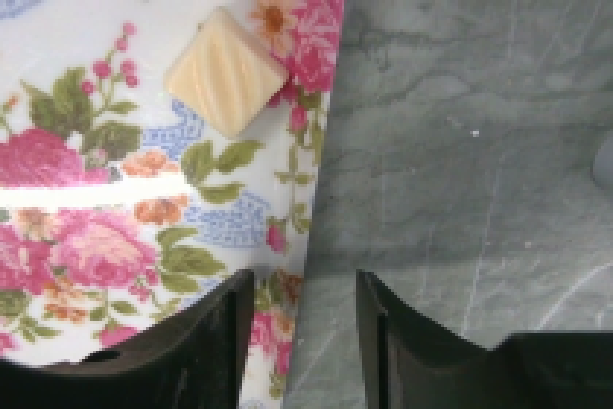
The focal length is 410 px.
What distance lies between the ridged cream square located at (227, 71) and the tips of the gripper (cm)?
7cm.

